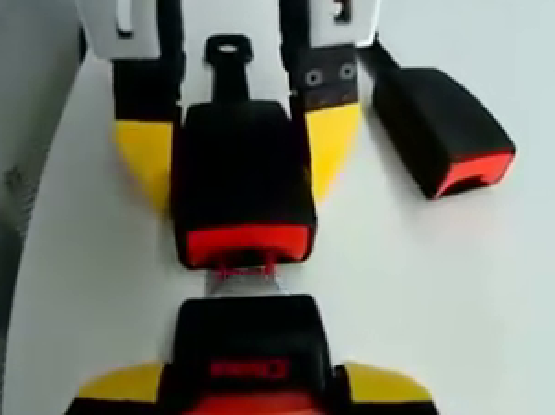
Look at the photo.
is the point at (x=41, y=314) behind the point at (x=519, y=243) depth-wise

no

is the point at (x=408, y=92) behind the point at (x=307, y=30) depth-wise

yes

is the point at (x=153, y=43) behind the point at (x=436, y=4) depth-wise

no

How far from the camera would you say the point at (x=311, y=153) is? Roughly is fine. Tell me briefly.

Depth: 15 cm.

